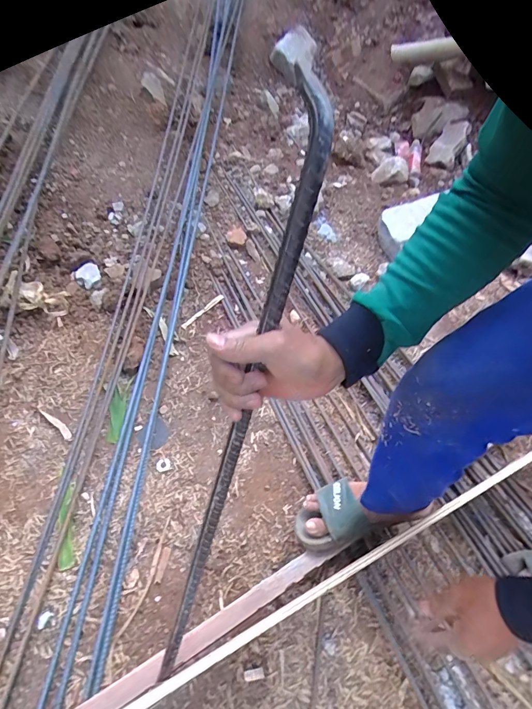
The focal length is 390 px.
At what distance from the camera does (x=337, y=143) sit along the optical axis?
157.8 centimetres

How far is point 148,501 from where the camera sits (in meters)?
0.88

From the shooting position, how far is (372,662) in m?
0.72

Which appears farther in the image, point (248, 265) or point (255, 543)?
point (248, 265)

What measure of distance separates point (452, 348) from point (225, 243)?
3.523ft

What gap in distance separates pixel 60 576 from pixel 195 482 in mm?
316

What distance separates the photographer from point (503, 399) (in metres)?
0.38

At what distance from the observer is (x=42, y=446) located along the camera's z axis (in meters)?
0.93

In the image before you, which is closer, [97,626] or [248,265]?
[97,626]

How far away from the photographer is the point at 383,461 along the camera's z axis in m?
0.55

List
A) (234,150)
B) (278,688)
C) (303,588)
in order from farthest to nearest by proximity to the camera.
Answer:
1. (234,150)
2. (303,588)
3. (278,688)

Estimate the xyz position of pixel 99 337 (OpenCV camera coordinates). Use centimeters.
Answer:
(-48.1, -5.0, 113.8)

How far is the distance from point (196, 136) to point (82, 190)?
0.47m

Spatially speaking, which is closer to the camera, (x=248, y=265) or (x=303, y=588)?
(x=303, y=588)

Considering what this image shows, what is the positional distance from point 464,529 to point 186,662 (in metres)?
0.62

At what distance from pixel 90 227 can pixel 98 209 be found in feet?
0.25

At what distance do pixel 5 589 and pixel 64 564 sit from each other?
109mm

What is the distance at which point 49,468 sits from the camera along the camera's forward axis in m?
0.91

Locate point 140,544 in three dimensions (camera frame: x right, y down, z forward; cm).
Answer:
(-26.5, 40.1, 83.3)

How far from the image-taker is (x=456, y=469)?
1.726 ft

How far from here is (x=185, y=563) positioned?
2.679 ft

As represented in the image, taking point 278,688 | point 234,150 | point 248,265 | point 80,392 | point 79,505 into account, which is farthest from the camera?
point 234,150

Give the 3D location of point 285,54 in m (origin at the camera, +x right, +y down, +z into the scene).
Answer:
(0.089, -1.334, 1.752)
